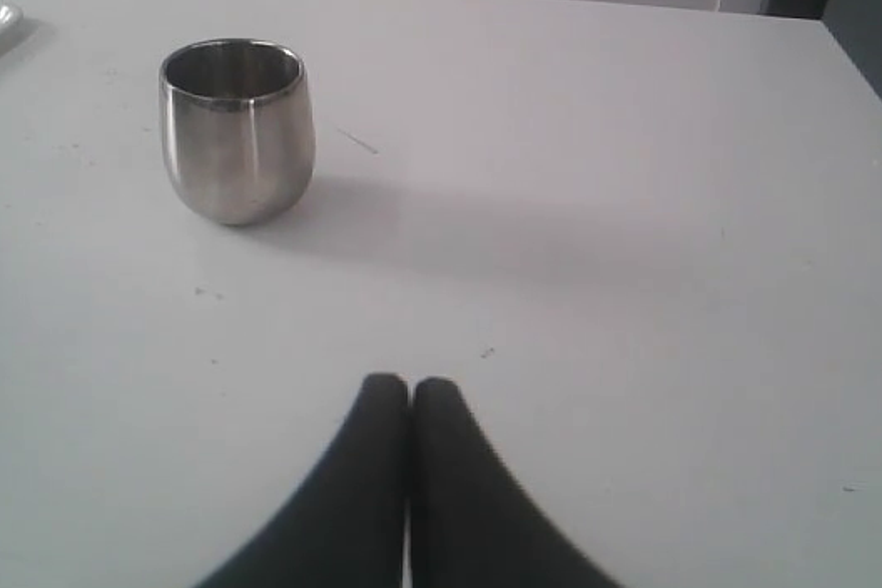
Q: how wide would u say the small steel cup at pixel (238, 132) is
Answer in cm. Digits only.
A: 7.1
